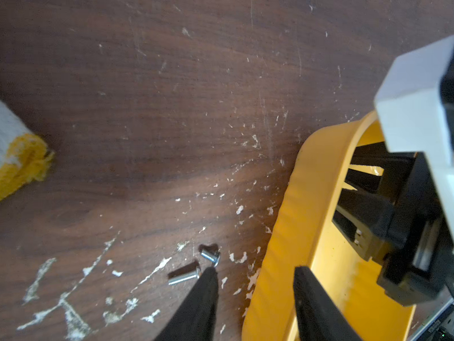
Operator: Does the end effector need a leftward or rightward shift to align with the screw at column 190, row 275?
Robot: Left
Operator: Ignoring left-right and up-down, how far ahead of the fingers along the tool axis is the screw at column 190, row 275?
Robot: 3.5 cm
